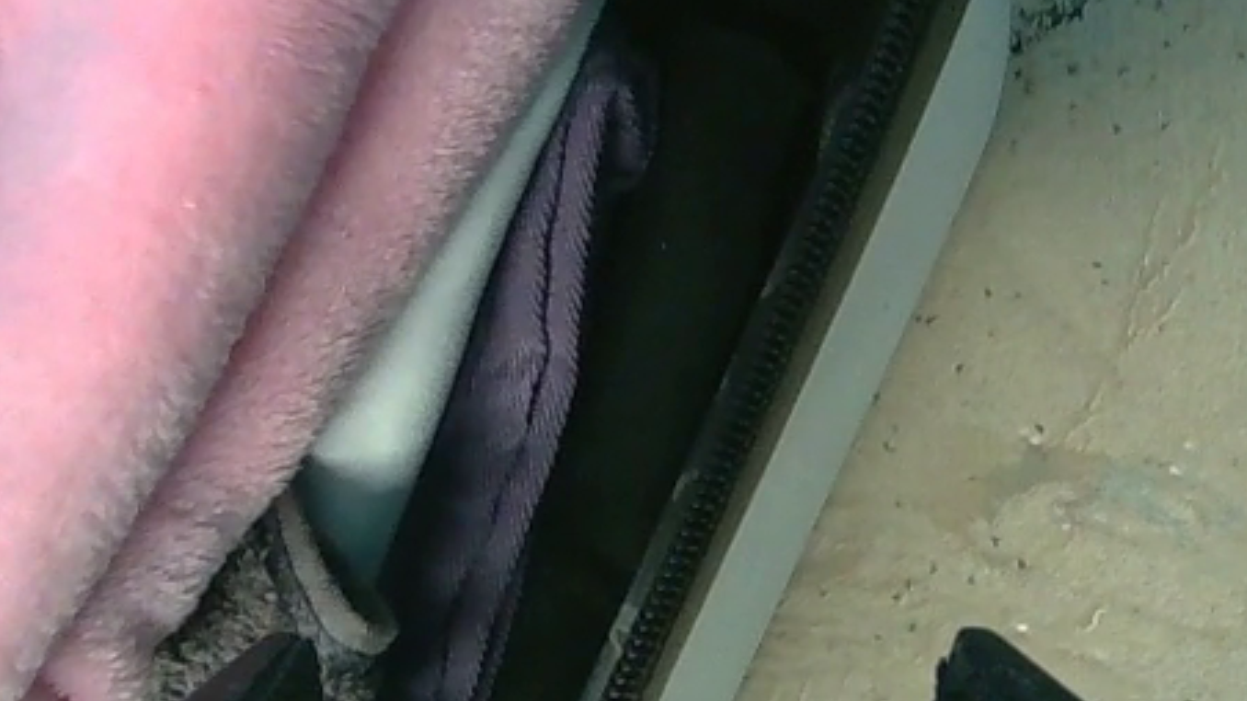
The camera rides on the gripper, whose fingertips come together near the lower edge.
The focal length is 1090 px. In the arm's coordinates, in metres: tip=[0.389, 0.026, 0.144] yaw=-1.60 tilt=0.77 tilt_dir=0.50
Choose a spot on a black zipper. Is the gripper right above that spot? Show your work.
Black zipper: pixel (859, 133)
Spot straight below the gripper: (935, 580)
Gap right in the image ≈ 0.012 m, after correcting for the viewing angle (in raw pixels, the point is left of the landing spot)
Gap up in the image ≈ 0.062 m
Image right, in the arm's axes = (cos(yaw), sin(yaw)) = (cos(-1.60), sin(-1.60)) = (-0.029, -1.000)
Image up, in the arm's axes = (-sin(yaw), cos(yaw)) = (1.000, -0.029)
Move = gap right × image right + gap up × image up = 0.012 × (-0.029, -1.000) + 0.062 × (1.000, -0.029) = (0.062, -0.014) m
New position = tip + move = (0.389, 0.026) + (0.062, -0.014) = (0.451, 0.012) m
Length of the move = √(0.062² + (-0.014)²) = 0.064 m
Lined up (within 0.02 m)? 0.064 ≥ 0.02, so no
